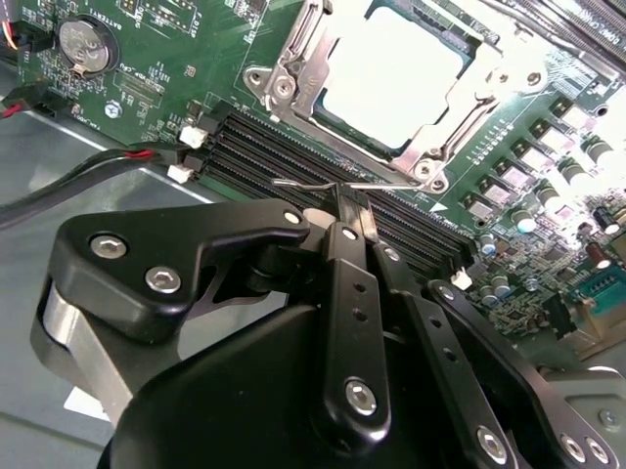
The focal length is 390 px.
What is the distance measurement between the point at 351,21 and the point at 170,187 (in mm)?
111

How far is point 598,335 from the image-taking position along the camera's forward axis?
7.73 inches

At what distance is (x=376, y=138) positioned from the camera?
6.34 inches

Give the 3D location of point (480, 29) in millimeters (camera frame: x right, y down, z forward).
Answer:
(60, -73, 137)

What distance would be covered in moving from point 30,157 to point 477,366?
18.4cm

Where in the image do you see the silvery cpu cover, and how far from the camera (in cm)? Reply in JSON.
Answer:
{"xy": [292, 63], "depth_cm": 14.9}

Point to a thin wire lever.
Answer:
[288,182]

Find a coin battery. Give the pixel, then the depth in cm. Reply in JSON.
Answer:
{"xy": [83, 44], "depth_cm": 15.5}

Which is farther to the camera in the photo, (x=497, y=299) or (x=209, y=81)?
(x=497, y=299)

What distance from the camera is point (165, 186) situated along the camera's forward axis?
18.7 centimetres

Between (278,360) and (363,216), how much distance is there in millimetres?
82

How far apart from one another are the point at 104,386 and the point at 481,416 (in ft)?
0.221

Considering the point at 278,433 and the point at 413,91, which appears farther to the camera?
the point at 413,91

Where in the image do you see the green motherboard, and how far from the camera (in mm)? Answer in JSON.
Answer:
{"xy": [185, 50], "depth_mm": 157}

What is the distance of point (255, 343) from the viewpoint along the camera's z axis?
7.3 cm

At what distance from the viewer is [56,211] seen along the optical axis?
149 millimetres

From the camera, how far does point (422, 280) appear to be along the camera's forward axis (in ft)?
0.695

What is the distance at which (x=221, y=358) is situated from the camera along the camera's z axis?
67 millimetres

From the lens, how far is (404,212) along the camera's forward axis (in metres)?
0.189

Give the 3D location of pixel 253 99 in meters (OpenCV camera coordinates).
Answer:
(-0.025, -0.057, 0.166)

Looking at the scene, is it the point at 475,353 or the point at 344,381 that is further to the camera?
the point at 475,353
